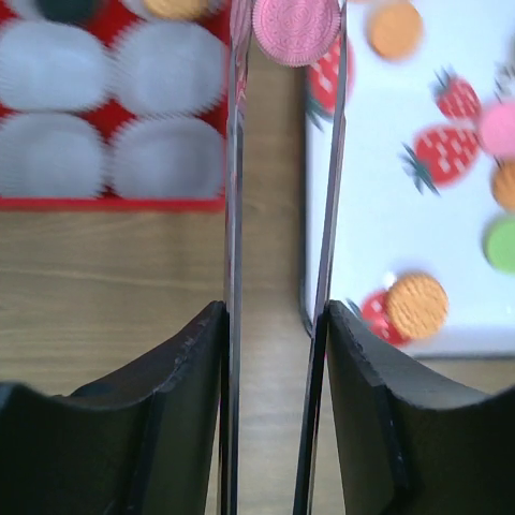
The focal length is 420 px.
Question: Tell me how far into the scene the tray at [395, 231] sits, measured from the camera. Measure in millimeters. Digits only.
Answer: 326

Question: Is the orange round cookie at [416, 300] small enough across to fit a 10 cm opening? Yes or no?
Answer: Yes

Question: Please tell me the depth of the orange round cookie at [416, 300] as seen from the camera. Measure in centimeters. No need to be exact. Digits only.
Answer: 32

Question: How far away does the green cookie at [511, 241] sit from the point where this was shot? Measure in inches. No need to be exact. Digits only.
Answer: 13

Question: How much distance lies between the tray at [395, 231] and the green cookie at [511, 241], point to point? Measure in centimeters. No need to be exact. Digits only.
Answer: 9

